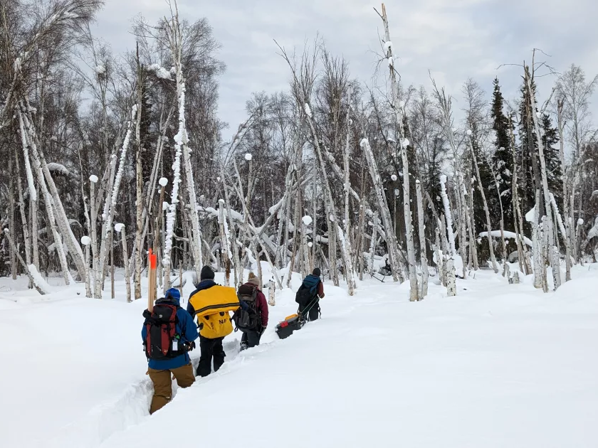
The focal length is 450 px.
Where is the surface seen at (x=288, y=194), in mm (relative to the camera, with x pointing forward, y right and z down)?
(19094, -423, -1253)

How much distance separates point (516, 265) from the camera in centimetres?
2377

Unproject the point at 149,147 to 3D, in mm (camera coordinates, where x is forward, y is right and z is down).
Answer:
(19397, -6308, -3247)

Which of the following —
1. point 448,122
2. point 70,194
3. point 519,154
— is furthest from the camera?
point 70,194

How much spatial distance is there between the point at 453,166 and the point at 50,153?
19161mm

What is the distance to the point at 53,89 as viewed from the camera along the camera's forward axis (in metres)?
17.8

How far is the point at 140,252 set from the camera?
1379 cm

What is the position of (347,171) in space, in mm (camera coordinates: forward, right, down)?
(16135, 1745, -1914)

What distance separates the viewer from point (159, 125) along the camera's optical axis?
17182 millimetres

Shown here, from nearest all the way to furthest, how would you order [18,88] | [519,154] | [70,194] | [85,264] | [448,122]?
1. [18,88]
2. [85,264]
3. [448,122]
4. [519,154]
5. [70,194]

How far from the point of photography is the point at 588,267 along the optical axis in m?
20.5

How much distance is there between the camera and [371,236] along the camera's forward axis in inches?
1141

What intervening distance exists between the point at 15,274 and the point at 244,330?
19947 mm

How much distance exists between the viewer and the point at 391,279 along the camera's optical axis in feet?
80.2

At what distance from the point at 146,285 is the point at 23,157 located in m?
8.31

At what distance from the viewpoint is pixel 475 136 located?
71.3ft

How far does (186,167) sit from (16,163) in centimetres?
756

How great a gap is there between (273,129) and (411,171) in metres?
7.98

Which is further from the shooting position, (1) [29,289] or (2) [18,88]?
(1) [29,289]

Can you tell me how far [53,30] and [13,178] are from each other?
8594mm

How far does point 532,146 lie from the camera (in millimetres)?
12167

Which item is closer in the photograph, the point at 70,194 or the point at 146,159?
the point at 146,159

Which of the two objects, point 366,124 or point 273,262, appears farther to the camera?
point 273,262
